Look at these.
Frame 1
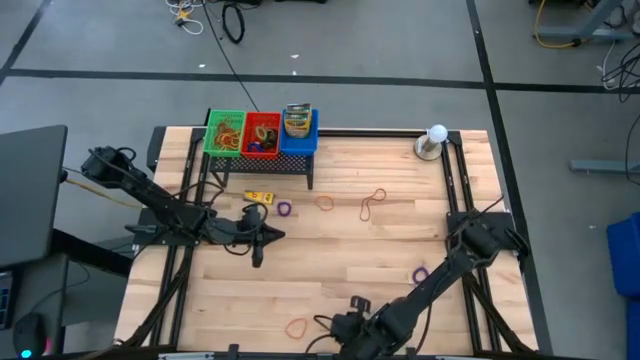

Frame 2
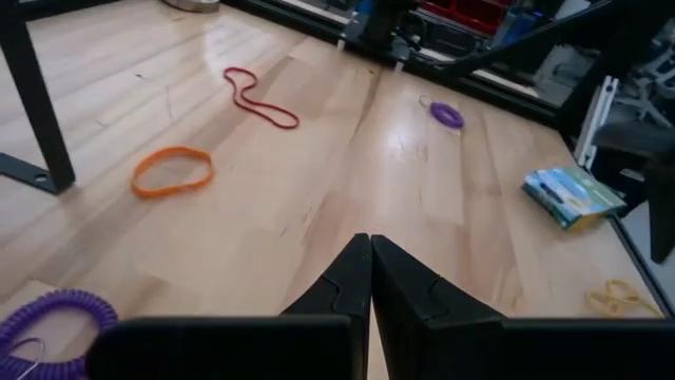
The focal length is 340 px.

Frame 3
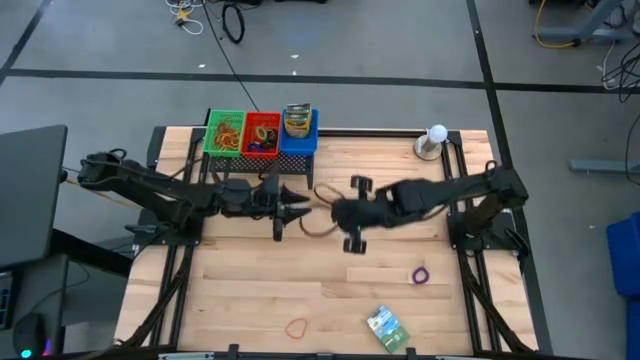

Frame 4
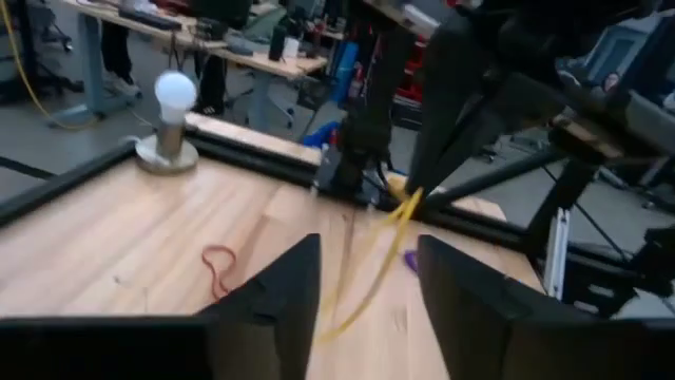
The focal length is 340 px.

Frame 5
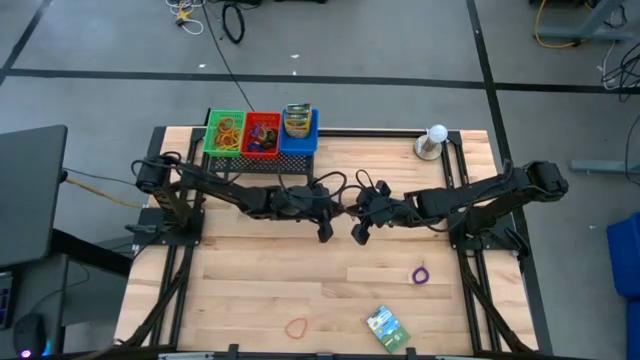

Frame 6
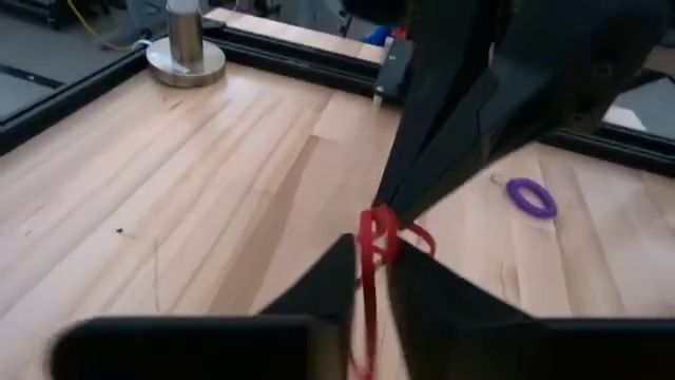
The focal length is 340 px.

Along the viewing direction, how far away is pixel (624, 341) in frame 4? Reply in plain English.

It's about 37mm away.

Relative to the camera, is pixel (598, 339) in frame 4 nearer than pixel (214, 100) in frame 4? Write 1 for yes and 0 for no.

1

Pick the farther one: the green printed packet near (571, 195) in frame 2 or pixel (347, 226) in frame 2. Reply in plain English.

The green printed packet near (571, 195) in frame 2 sits farther back.

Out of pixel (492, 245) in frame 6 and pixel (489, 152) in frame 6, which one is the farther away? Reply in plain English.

I'd go with pixel (492, 245) in frame 6.

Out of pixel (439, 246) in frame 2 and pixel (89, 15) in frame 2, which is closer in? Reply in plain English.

Pixel (439, 246) in frame 2 is the nearer one.

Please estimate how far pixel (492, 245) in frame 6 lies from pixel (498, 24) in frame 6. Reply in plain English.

Around 250mm, point to point.

